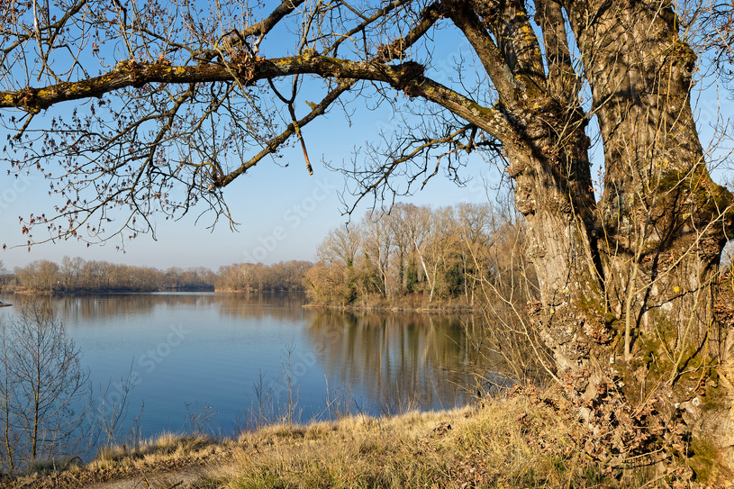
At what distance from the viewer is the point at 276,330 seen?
3274cm

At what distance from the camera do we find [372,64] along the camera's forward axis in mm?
3720

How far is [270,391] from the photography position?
1437 cm

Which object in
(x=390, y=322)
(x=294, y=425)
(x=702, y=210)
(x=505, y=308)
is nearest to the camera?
(x=702, y=210)

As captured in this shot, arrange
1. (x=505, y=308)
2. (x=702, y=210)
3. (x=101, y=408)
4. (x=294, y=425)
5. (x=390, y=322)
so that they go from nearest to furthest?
(x=702, y=210) < (x=505, y=308) < (x=294, y=425) < (x=101, y=408) < (x=390, y=322)

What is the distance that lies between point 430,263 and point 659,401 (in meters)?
37.2

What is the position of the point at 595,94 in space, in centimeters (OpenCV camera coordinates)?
(188, -124, 390)

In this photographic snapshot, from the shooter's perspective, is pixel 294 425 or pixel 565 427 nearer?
pixel 565 427

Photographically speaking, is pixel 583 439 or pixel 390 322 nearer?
pixel 583 439

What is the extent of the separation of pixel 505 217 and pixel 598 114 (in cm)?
155

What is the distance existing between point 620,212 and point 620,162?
1.35ft

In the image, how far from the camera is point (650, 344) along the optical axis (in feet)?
11.7

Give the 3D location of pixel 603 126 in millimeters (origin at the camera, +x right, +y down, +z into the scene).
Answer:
(1982, -990, 3972)

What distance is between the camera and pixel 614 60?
3756 millimetres

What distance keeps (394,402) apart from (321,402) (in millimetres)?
2479

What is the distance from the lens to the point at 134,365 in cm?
2030

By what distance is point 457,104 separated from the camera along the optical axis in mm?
3822

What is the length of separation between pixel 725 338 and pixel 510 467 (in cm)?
179

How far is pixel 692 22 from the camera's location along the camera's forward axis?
11.9ft

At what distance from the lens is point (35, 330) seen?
12591 millimetres

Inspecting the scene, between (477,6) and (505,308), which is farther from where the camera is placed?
(505,308)

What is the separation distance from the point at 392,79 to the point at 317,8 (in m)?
0.77

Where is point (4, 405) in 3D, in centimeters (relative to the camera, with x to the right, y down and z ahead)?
(-815, 362, 1087)
